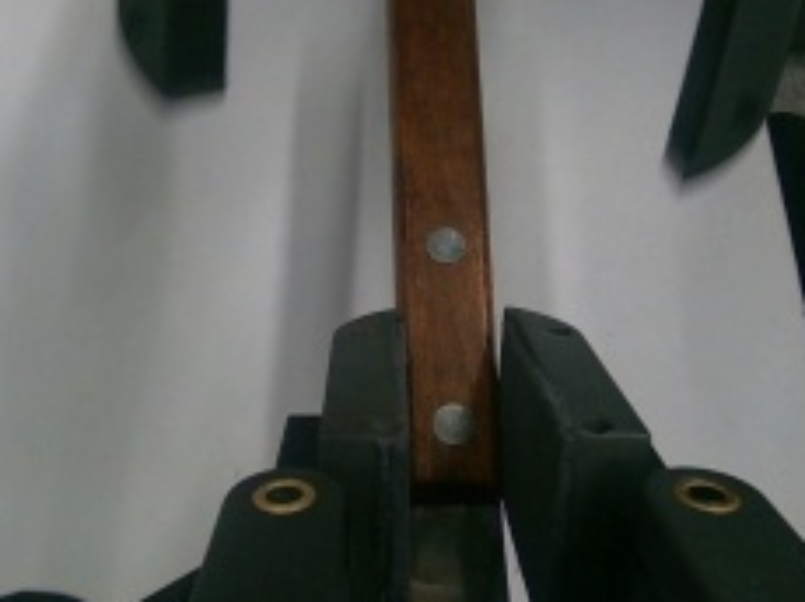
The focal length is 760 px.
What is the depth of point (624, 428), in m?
0.07
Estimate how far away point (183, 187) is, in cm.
18.7
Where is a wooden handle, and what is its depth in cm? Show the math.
Pixel: (439, 218)
Endpoints: (397, 233), (484, 228)
Apparent size = sqrt((484 - 397)^2 + (233 - 228)^2) = 87 px
Physical size: about 1.1 cm
Depth = focal length * physical size / apparent size = 760 * 1.1 / 87 = 9.6 cm
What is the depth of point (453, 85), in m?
0.10
